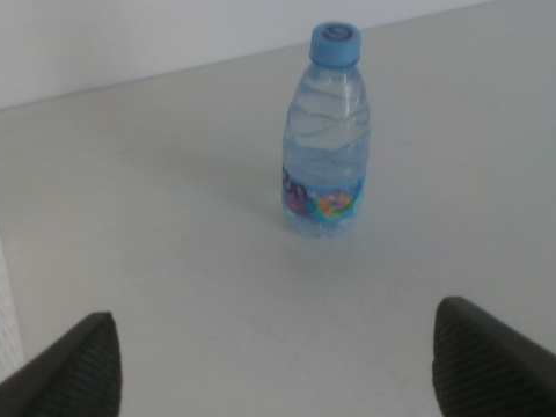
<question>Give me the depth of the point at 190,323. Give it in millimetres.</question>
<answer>That's 371 millimetres.</answer>
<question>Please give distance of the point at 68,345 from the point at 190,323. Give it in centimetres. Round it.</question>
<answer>Approximately 28 centimetres.</answer>
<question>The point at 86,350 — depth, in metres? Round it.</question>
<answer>It's 0.10 metres away.</answer>
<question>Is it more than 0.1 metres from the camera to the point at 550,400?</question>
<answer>No.</answer>
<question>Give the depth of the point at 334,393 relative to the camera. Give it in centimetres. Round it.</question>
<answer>About 33 centimetres.</answer>
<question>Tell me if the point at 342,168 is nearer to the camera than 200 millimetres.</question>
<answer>No.</answer>
